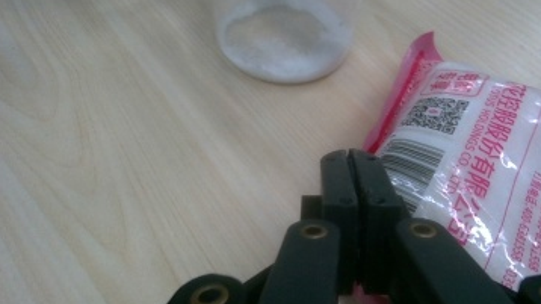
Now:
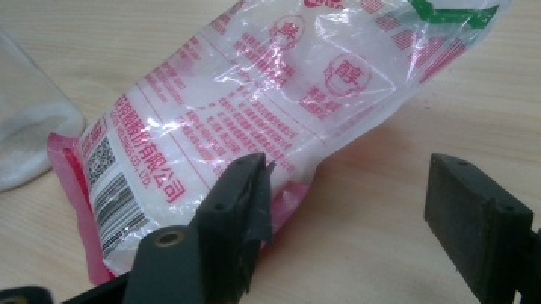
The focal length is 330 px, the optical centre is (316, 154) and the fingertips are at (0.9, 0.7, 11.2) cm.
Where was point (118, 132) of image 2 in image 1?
[482, 113]
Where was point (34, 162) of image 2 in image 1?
[299, 64]
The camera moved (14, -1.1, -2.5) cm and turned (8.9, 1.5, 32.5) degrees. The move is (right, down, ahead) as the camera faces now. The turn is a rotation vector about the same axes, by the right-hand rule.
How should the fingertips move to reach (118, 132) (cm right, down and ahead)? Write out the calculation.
In image 1: (482, 113)
Lens distortion: small
Without the rotation = (482, 113) rotated by (-8.9, -1.5, -32.5) degrees = (435, 85)
Disparity in x = 435 - 118 = 317 px
Pixels from centre = 435 - 316 = 119 px
Depth = (focal length * move right - pixels from centre * move ahead) / disparity = (330 * 14 - 119 * (-2.5)) / 317 = (4620 - (-297.5)) / 317 = 4917.5 / 317 = 15.5 cm
Right of the camera = (x - centre x) * depth / focal length = (118 - 316) * 15.5 / 330 = -9.3 cm
Down from the camera = (y - centre y) * depth / focal length = (132 - 154) * 15.5 / 330 = -1.0 cm
Offset = (right, down, depth) - fingertips = (-9.3, -1.0, 15.5) - (0.9, 0.7, 11.2) = (-10.2, -1.7, 4.3) cm
Between the fingers? no
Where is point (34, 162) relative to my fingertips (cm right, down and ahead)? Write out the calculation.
In image 1: (299, 64)
Lens distortion: small
Without the rotation = (299, 64) rotated by (-8.9, -1.5, -32.5) degrees = (261, 139)
Disparity in x = 261 - 34 = 227 px
Pixels from centre = 261 - 316 = -55 px
Depth = (focal length * move right - pixels from centre * move ahead) / disparity = (330 * 14 - (-55) * (-2.5)) / 227 = (4620 - 137.5) / 227 = 4482.5 / 227 = 19.7 cm
Right of the camera ~ -17.1 cm
Down from the camera ~ 0.5 cm
Offset = (right, down, depth) - fingertips = (-17.1, 0.5, 19.7) - (0.9, 0.7, 11.2) = (-18.0, -0.2, 8.5) cm
Between the fingers? no
